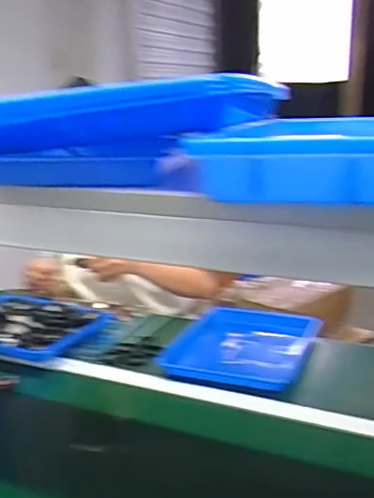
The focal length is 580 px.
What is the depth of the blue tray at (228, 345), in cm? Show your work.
Edges: (167, 345), (305, 362)
True size ≈ 27.5 cm
Apparent size = √((305 - 167)² + (362 - 345)²) = 139 px
Distance = focal length · true size / apparent size = 580 · 27.5 / 139 = 114.7 cm
